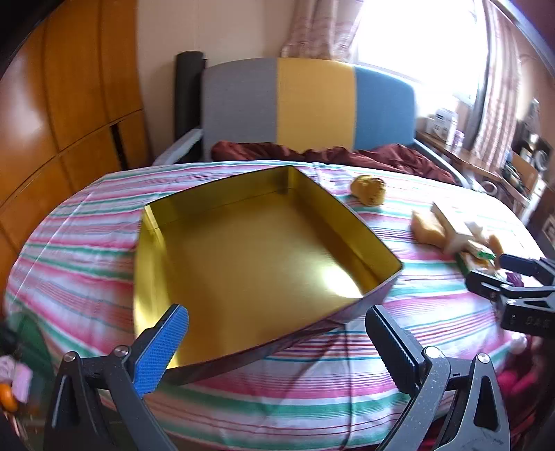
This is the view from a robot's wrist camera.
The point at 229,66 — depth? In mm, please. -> It's about 759 mm away.
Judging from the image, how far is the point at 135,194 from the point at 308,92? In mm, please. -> I'd say 859 mm.
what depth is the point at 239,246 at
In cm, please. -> Estimated at 30.2 cm.
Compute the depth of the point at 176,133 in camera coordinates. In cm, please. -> Around 98.9 cm.
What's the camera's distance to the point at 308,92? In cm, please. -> 81.2 cm from the camera.
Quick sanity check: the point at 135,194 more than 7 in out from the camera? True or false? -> True.
